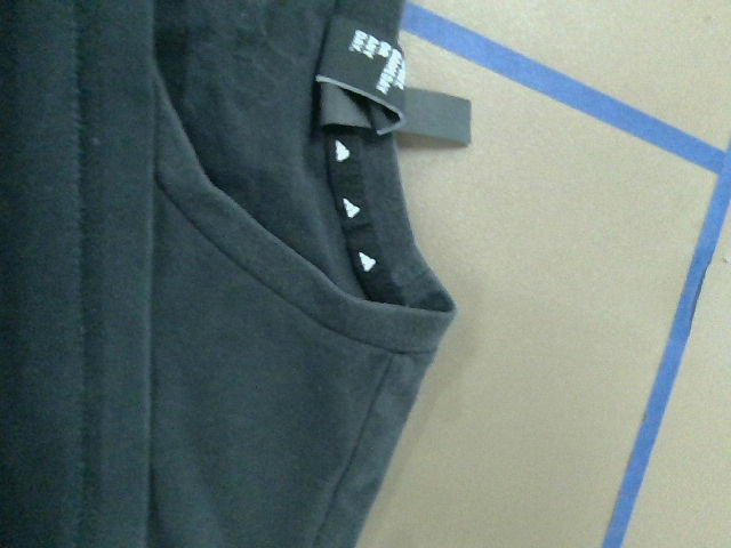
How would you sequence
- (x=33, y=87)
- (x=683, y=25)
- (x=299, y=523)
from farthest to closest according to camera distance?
(x=683, y=25) → (x=299, y=523) → (x=33, y=87)

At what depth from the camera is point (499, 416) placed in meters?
0.205

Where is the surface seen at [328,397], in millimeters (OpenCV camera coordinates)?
(-13, 43, 181)

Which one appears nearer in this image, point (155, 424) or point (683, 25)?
point (155, 424)

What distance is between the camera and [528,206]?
0.662 feet

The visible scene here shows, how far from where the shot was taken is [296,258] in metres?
0.175

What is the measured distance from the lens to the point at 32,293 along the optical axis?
15.6cm

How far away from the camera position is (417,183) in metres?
0.190

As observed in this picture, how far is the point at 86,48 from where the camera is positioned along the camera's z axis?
15.4 centimetres

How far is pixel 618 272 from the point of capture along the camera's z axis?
0.214 metres

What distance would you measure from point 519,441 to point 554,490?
0.028 meters

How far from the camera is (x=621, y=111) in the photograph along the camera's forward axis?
21.0cm

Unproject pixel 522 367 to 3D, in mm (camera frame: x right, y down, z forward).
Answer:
(61, 37, 206)

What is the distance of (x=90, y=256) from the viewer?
0.521ft

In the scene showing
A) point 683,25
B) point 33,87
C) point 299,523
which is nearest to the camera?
point 33,87

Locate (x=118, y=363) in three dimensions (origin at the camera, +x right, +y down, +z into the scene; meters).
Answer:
(-0.077, 0.028, 0.163)

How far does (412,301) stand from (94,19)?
132 mm

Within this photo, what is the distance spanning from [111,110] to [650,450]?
242 mm

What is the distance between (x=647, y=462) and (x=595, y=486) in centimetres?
2.6

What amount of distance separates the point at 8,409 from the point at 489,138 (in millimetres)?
181

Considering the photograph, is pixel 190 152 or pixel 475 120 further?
pixel 475 120

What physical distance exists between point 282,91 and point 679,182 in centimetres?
16.6

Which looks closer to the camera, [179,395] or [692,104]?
[179,395]
